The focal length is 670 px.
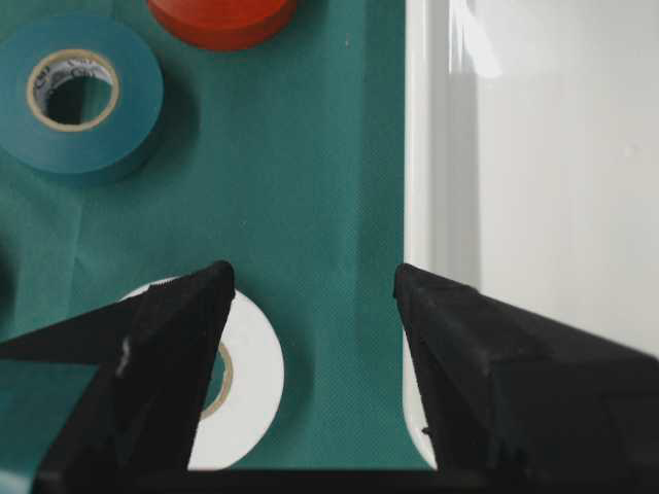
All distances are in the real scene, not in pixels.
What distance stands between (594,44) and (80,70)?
9.25 inches

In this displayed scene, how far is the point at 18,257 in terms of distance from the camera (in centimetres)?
27.3

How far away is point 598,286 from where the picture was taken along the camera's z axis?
29.0 cm

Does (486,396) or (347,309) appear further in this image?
(347,309)

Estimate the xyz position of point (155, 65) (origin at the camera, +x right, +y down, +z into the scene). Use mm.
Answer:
(-70, -79, 278)

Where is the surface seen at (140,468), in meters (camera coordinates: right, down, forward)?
(-0.031, 0.036, 0.114)

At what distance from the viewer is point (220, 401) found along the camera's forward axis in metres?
0.251

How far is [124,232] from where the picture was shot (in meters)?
0.279

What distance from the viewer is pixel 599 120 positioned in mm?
308

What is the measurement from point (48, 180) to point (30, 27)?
6.4 cm

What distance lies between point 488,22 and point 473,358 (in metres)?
0.255

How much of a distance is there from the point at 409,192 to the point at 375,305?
54 millimetres

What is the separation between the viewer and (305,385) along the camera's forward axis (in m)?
0.271

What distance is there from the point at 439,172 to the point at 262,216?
0.079 metres

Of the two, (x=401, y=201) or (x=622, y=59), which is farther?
(x=622, y=59)

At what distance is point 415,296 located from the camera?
131mm

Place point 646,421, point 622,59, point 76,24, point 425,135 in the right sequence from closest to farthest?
point 646,421 < point 425,135 < point 76,24 < point 622,59

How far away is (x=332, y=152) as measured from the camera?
0.966 ft

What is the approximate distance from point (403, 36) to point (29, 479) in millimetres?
275

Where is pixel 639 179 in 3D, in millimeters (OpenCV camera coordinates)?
(143, -35, 303)

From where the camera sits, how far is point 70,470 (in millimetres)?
77

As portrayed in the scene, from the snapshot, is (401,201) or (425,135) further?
(401,201)

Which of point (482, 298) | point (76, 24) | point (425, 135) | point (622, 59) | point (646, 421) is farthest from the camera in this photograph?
point (622, 59)
